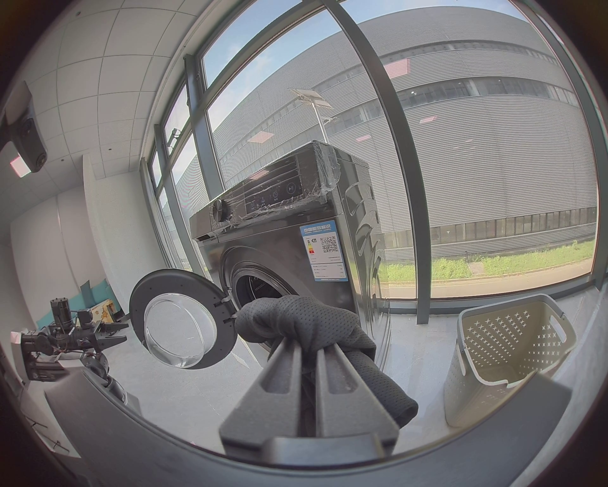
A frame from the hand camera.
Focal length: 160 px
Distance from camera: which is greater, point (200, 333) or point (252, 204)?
point (200, 333)

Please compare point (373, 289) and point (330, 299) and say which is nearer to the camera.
point (330, 299)

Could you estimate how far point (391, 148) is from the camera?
0.670 metres

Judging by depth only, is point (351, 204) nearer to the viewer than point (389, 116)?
yes

